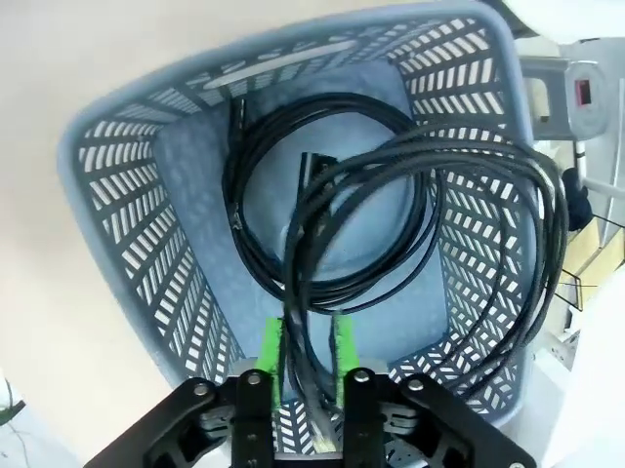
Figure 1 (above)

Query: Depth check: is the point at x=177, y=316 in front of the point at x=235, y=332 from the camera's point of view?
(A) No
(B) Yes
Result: B
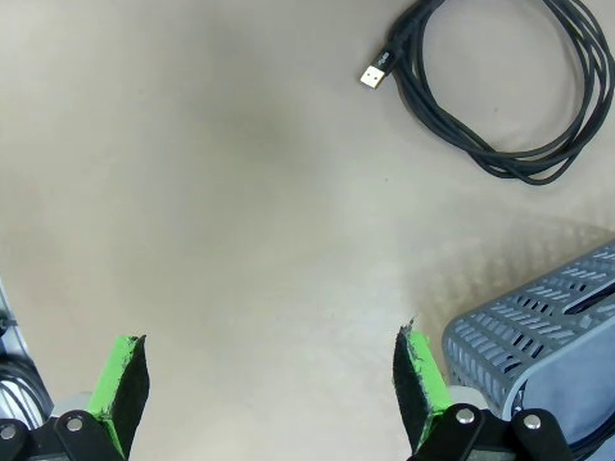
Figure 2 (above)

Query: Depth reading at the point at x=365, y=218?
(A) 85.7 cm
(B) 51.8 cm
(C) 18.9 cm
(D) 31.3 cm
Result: D
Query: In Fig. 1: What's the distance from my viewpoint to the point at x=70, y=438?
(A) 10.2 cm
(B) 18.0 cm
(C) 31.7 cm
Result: C
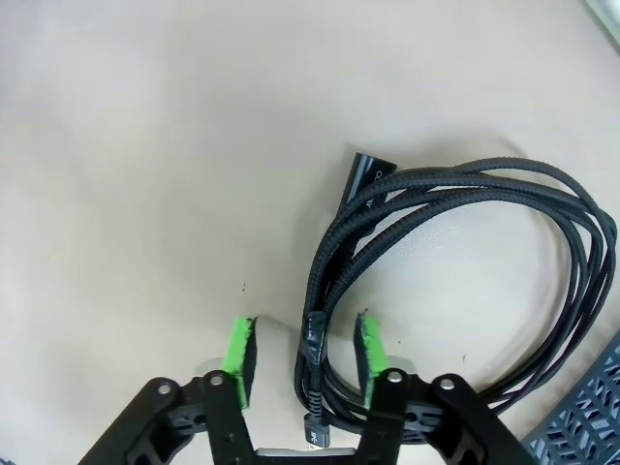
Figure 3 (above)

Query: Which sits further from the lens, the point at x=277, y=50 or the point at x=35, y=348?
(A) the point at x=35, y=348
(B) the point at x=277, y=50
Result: A
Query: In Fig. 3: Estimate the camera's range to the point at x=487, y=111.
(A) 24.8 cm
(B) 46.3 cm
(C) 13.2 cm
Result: C
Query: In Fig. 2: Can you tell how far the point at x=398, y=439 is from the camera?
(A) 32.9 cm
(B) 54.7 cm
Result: A
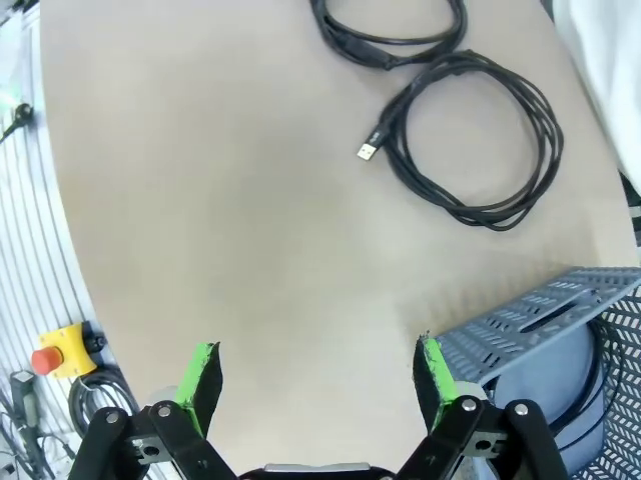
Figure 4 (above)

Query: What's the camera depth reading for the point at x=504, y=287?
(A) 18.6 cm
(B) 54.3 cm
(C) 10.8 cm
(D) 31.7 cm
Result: D
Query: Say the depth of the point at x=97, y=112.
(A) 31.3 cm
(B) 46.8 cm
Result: A
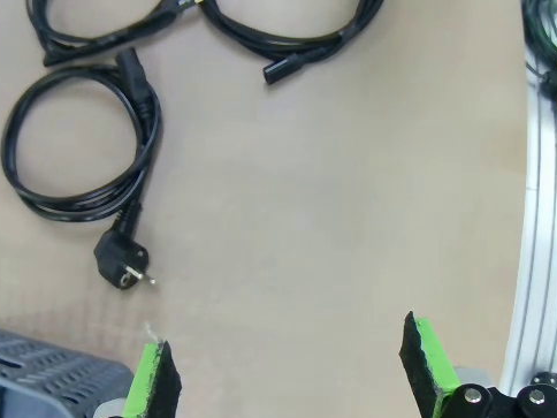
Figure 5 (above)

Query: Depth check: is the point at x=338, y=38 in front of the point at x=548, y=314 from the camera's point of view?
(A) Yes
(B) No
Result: A
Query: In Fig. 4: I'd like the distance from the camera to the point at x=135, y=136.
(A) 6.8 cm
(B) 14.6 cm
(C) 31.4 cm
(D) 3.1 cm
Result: C
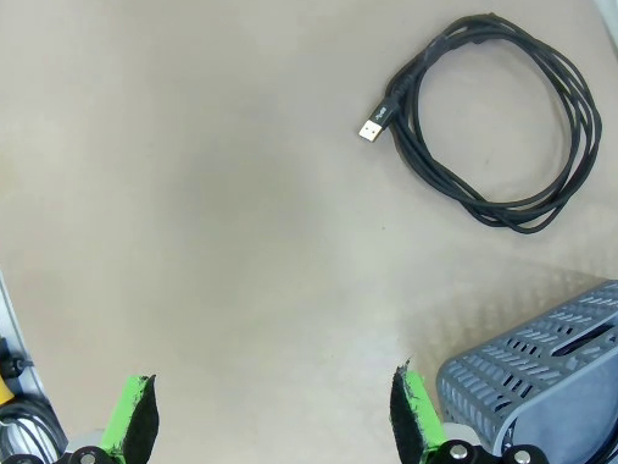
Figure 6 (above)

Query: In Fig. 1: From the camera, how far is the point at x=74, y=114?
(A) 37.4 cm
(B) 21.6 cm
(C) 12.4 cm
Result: B
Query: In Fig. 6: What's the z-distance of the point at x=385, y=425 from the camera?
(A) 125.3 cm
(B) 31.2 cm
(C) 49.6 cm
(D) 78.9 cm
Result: B
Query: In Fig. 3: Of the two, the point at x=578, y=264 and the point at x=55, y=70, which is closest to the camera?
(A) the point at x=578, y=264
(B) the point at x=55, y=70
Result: B
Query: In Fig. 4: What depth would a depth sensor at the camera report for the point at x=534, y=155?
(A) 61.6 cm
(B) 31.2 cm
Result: B
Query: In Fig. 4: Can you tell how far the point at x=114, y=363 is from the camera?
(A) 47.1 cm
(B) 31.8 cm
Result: A
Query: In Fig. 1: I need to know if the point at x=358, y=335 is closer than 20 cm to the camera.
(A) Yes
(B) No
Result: B
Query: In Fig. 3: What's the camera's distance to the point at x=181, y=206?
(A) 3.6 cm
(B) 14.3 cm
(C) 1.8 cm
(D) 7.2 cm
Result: B
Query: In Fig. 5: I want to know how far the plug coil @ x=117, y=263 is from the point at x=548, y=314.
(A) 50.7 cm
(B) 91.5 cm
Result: A
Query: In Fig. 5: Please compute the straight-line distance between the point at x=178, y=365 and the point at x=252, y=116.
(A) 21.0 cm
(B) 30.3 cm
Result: A
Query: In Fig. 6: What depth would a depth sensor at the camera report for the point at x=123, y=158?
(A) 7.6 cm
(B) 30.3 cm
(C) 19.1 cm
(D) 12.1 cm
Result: B
